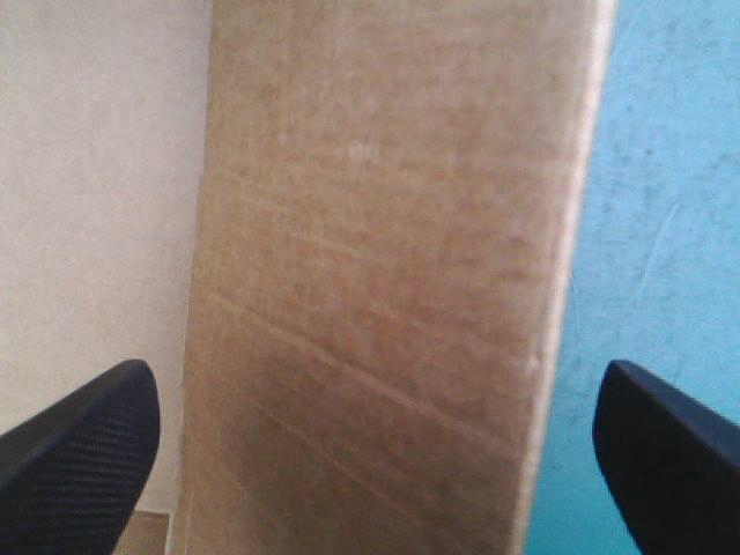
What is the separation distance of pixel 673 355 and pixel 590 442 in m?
0.038

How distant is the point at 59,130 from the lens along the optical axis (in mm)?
181

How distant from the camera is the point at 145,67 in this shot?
0.178 metres

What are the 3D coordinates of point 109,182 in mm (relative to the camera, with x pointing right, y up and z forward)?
(-82, 22, 182)

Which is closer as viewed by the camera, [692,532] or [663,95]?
[692,532]

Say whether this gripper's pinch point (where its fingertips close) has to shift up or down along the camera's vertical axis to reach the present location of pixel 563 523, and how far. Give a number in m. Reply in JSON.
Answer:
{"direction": "down", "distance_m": 0.058}

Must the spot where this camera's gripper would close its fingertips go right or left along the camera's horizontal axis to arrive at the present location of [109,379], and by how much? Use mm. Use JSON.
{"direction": "left", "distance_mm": 49}

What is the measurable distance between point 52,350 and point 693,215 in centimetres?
20.7

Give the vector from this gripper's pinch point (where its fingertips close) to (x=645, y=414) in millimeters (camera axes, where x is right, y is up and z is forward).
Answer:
(48, 3, -20)

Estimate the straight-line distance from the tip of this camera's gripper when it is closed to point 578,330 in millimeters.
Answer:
89

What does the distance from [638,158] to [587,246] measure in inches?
1.19

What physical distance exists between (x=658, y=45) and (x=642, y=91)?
14 millimetres

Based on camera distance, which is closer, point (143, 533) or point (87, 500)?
point (87, 500)

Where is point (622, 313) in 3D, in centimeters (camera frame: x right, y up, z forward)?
(8.0, -2.0, 18.1)

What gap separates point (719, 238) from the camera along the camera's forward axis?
0.177 metres

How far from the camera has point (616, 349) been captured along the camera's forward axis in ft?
0.598

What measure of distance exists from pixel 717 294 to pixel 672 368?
2.7cm

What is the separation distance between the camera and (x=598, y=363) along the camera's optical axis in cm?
18.3

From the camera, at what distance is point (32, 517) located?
80mm

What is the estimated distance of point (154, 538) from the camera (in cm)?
19.1

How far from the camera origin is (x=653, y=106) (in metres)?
0.173

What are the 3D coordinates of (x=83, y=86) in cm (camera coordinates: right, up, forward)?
(-8.8, 5.1, 17.9)

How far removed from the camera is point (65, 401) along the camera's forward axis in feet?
0.324

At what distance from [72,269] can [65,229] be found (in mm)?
13
